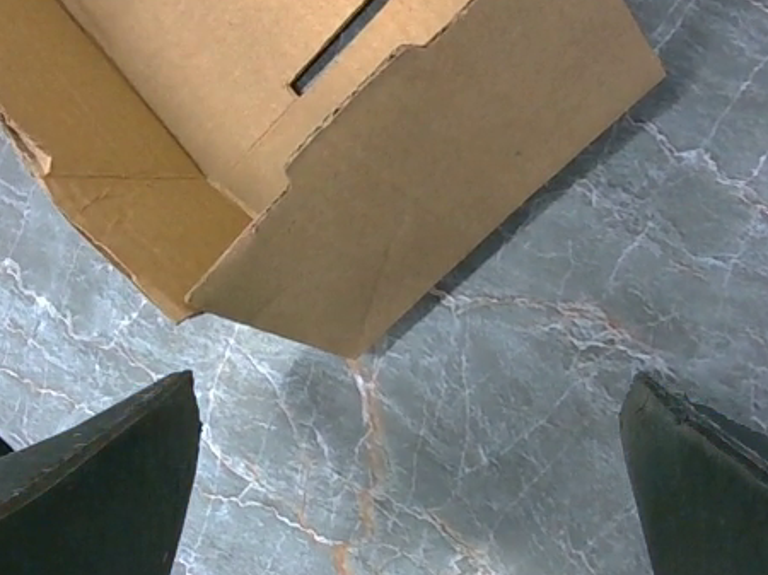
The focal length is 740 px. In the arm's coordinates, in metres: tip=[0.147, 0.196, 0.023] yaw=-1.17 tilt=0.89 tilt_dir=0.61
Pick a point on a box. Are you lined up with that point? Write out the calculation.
Box: pixel (296, 75)
Where the gripper would land if lowered vertically: (427, 377)
Error right in the picture ≈ -0.030 m
Error up in the picture ≈ 0.068 m
Picture right, in the arm's axes = (cos(yaw), sin(yaw)) = (cos(-1.17), sin(-1.17)) = (0.390, -0.921)
Picture up, in the arm's axes = (-sin(yaw), cos(yaw)) = (0.921, 0.390)
Move = error right × picture right + error up × picture up = -0.030 × (0.390, -0.921) + 0.068 × (0.921, 0.390) = (0.051, 0.054) m
New position = tip + move = (0.147, 0.196) + (0.051, 0.054) = (0.198, 0.250) m
Distance to move = √(0.051² + 0.054²) = 0.074 m
Lined up (within 0.02 m)? 0.074 ≥ 0.02, so no
